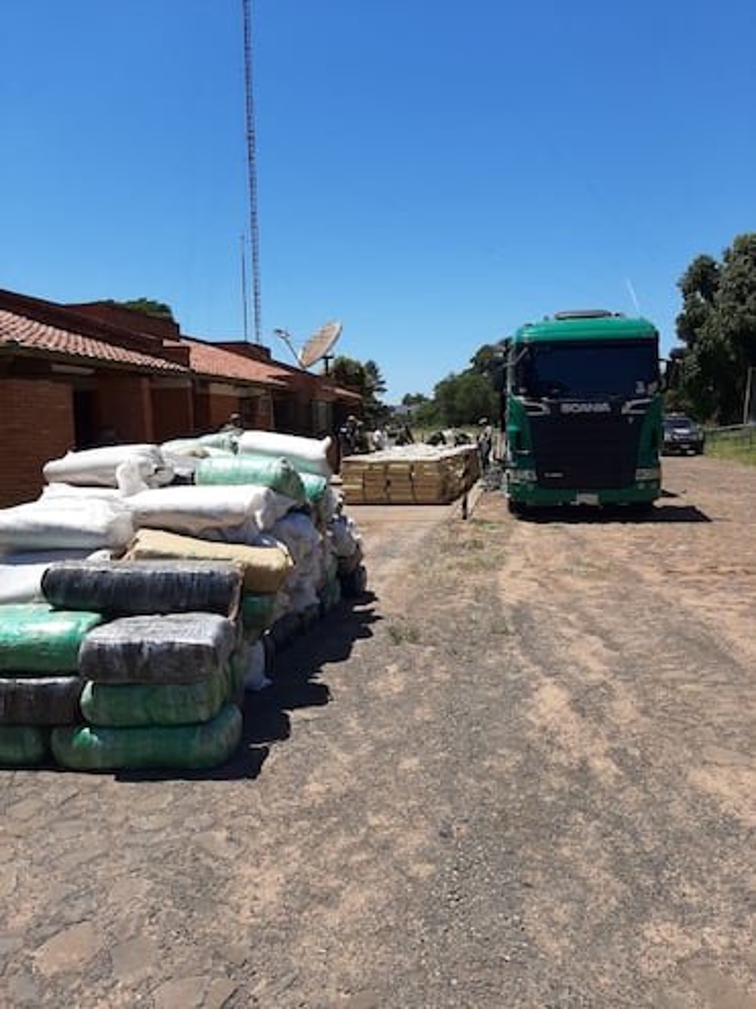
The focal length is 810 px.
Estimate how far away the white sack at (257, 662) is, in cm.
496.9
